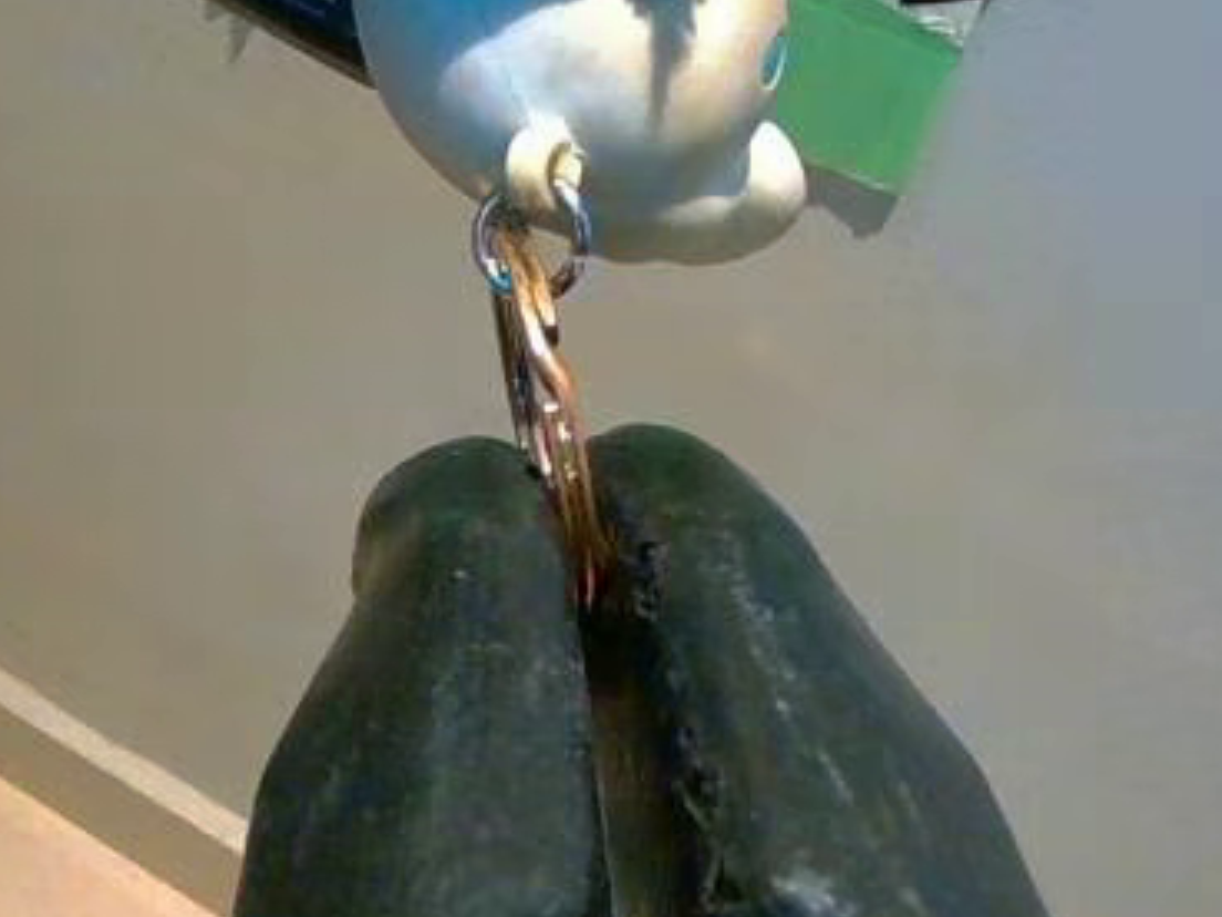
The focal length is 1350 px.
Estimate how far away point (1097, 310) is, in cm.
41.2
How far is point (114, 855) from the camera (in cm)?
91.4
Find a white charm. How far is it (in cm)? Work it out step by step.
Location: (519, 64)
Edges: (388, 107), (785, 65)
Size in pixels = sqrt((785 - 388)^2 + (107 - 65)^2) = 399 px
True size: about 2.9 cm
Depth = focal length * true size / size in pixels = 1350 * 2.9 / 399 = 9.8 cm
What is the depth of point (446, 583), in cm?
7.2
